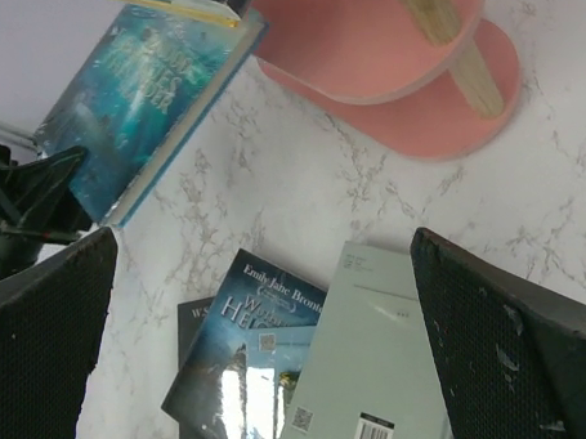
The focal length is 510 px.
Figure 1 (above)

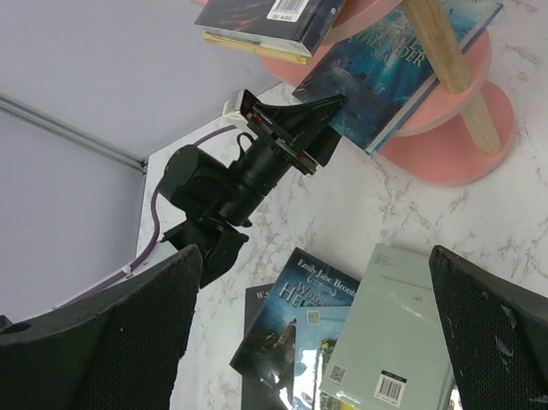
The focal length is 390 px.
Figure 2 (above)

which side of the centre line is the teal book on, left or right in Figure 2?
right
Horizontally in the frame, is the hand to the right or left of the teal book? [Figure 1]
right
